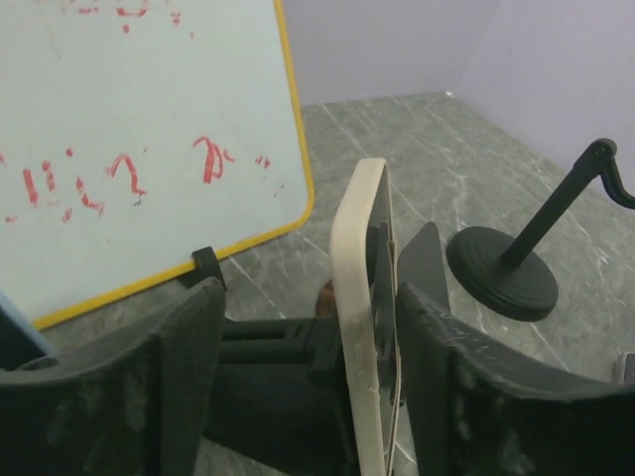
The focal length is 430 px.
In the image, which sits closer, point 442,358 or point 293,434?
point 442,358

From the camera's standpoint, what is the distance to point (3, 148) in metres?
0.204

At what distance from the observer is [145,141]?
250mm

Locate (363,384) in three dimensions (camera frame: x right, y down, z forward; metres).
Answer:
(0.017, 0.055, 0.160)

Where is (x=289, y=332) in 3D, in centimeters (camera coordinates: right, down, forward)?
(-1.4, 4.6, 21.0)

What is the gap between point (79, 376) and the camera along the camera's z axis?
0.228ft

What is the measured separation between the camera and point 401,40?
2.023 ft

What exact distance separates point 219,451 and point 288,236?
18.2 cm

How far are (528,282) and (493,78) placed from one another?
0.526 meters

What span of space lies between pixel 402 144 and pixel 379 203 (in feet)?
1.412

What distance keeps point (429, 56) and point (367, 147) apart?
0.276 m

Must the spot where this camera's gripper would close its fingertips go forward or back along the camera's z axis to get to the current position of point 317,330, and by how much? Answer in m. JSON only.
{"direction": "forward", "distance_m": 0.053}

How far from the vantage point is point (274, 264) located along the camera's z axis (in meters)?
0.335

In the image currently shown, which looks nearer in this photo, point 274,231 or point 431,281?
point 431,281

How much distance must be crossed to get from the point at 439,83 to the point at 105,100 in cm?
67.0

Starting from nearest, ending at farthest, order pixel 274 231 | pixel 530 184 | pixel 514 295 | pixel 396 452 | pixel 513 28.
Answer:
pixel 396 452, pixel 274 231, pixel 514 295, pixel 530 184, pixel 513 28

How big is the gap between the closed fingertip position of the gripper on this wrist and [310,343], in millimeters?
57

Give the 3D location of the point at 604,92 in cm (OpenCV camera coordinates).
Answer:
(45.6, -23.1, 66.3)

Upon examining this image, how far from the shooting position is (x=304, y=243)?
364mm

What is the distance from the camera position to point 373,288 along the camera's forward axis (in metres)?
0.146

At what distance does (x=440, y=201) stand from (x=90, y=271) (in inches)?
14.56

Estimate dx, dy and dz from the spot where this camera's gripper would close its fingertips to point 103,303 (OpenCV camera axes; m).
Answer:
(-0.116, 0.018, 0.090)

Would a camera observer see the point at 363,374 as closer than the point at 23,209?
Yes

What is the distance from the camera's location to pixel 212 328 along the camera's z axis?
0.133 metres

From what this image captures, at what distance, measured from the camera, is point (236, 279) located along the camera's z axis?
0.312m

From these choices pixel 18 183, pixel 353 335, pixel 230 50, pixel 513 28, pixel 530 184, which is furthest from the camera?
pixel 513 28

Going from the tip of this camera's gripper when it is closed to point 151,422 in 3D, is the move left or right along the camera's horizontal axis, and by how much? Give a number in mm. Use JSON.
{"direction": "left", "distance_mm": 31}
